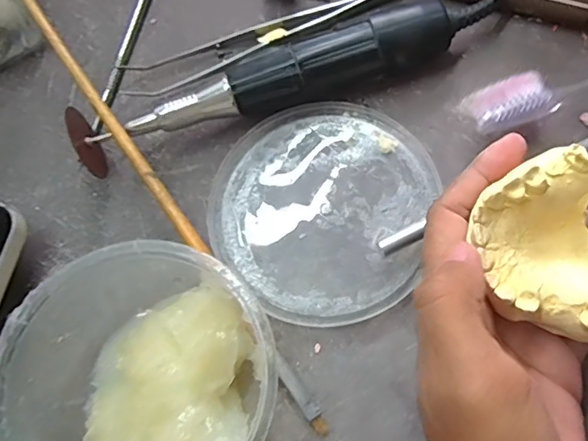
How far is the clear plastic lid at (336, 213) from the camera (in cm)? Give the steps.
Opposite edges: (210, 191), (442, 191)
Real size ≈ 10.7 cm
Size in the image = 442 − 210 = 232 px
Focal length ≈ 530 px
Distance from the camera = focal length × real size ÷ size in the image = 530 × 10.7 ÷ 232 = 24.4 cm
